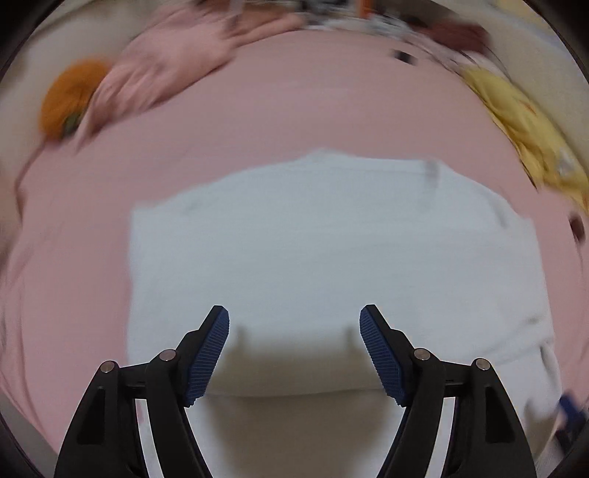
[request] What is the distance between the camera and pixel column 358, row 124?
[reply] That's 29.9 centimeters.
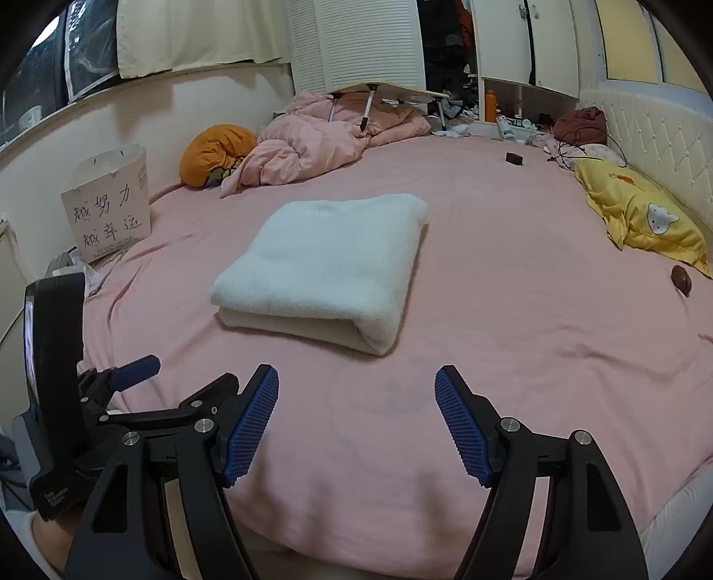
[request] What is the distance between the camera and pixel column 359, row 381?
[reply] That's 25.7 centimeters.
